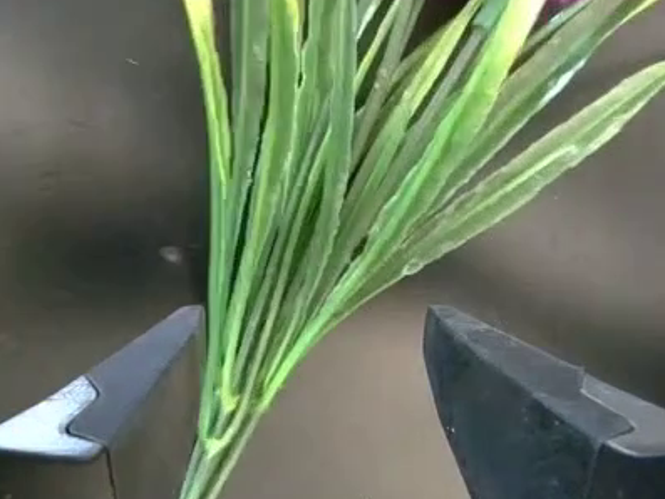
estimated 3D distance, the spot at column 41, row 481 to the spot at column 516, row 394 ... 6 cm
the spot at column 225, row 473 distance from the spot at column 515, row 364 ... 8 cm
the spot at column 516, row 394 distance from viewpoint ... 8 cm
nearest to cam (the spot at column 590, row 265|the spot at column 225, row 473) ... the spot at column 225, row 473
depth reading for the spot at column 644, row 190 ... 15 cm
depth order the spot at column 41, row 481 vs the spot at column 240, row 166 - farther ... the spot at column 240, row 166
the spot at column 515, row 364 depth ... 8 cm
